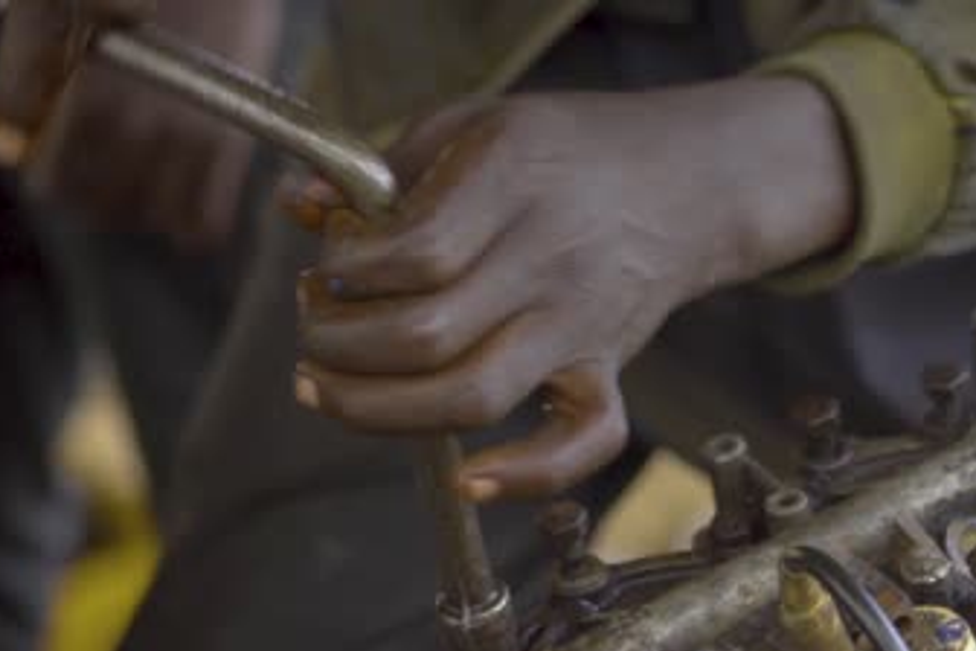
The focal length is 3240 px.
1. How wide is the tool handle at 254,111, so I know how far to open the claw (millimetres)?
15 mm
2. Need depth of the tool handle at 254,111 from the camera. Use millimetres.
948 mm
